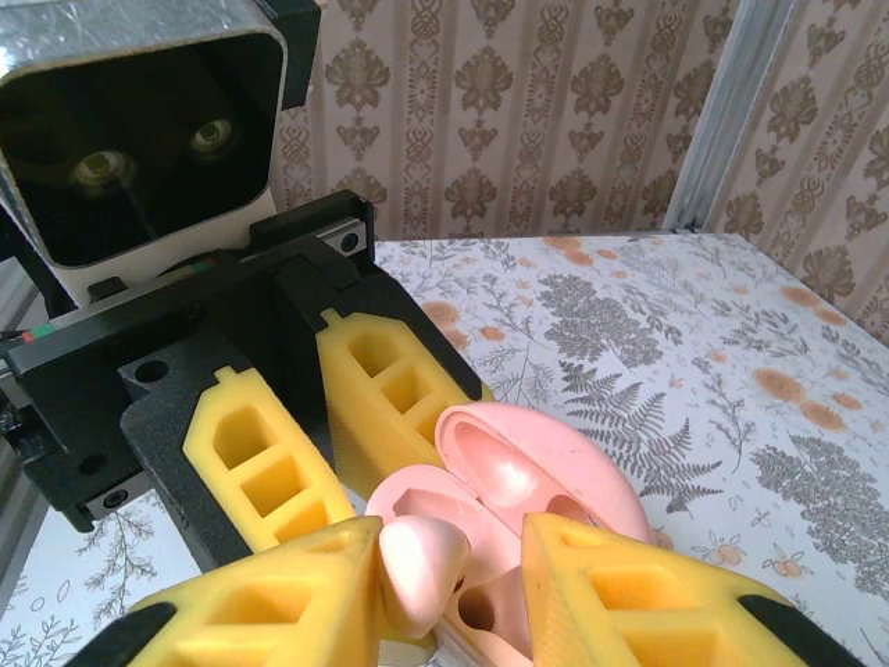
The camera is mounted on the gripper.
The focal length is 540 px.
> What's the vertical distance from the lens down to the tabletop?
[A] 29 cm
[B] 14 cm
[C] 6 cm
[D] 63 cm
[A]
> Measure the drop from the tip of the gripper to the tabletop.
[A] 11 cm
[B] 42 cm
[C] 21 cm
[C]
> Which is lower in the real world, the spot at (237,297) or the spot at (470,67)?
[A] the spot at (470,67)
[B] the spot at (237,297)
[A]
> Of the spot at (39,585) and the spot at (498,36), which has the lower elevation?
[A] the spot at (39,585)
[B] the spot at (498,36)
[A]
